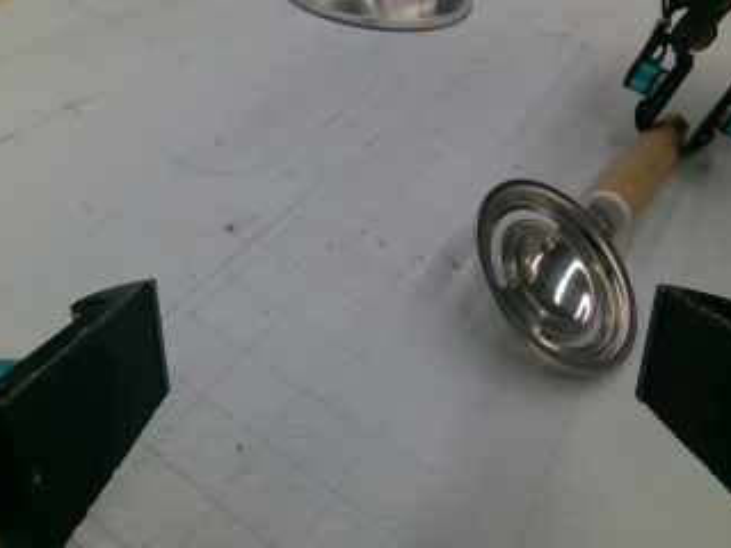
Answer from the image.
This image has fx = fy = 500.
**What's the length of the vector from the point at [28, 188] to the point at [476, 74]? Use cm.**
Approximately 24.9 centimeters

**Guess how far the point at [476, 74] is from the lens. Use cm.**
Approximately 30.7 centimeters

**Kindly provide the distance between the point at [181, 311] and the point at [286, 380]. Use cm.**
Approximately 4.4 centimeters

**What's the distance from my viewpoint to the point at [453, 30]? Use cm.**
Approximately 34.7 centimeters

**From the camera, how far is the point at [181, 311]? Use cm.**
Approximately 16.4 centimeters

